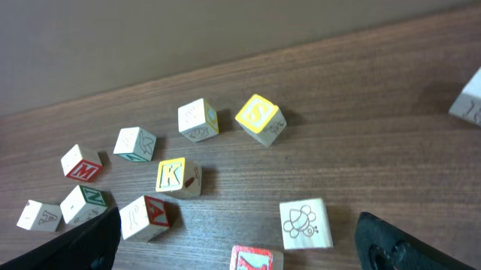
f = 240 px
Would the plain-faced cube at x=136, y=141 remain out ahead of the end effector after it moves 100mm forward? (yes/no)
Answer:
yes
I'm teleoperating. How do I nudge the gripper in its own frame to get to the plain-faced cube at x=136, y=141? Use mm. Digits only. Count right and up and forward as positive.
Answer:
[-110, -44, 161]
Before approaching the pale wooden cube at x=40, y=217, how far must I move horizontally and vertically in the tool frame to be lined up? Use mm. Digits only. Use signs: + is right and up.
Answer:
[-229, -132]
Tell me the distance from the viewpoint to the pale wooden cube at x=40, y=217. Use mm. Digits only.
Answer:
279
